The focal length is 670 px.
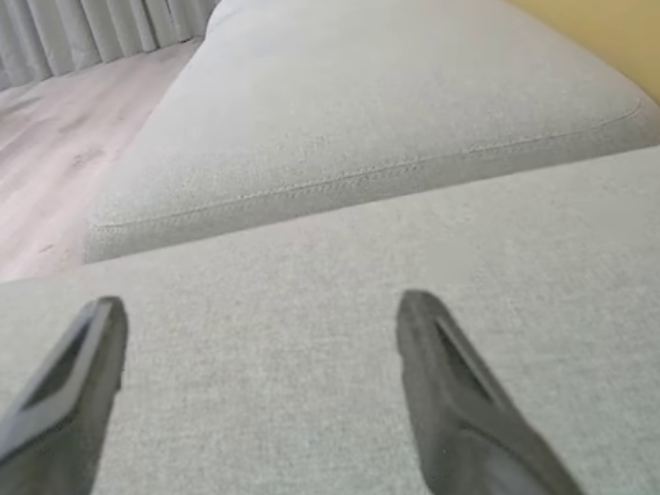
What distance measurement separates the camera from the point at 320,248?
37.6cm

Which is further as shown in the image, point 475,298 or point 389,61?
point 389,61

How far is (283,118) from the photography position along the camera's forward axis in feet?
2.187

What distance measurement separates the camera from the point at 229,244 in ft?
1.381

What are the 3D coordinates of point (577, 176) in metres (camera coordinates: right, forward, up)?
(0.144, 0.413, 0.042)

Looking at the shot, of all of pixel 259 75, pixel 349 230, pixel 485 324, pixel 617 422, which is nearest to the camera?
pixel 617 422

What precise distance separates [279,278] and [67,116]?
256.8 centimetres

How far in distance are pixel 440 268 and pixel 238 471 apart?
14.5 centimetres

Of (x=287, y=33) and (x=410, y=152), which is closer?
(x=410, y=152)

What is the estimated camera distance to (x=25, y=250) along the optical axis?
1452mm

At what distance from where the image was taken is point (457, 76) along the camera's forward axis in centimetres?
66.4

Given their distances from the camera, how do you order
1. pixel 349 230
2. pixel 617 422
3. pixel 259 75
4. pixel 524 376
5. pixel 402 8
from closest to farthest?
1. pixel 617 422
2. pixel 524 376
3. pixel 349 230
4. pixel 259 75
5. pixel 402 8

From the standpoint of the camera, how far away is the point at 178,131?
0.715m

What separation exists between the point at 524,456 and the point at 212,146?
606mm

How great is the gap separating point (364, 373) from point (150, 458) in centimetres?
8.7

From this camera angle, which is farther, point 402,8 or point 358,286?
point 402,8

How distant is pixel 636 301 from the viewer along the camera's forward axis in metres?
0.277

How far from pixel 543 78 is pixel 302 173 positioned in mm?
240

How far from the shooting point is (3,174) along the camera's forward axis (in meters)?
2.061

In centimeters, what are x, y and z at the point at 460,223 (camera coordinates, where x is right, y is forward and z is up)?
(7.0, 37.4, 1.3)

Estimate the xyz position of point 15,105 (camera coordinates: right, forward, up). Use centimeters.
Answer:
(-149.6, 305.9, 68.2)

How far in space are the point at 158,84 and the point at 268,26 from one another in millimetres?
1759

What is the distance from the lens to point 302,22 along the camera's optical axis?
1.088m
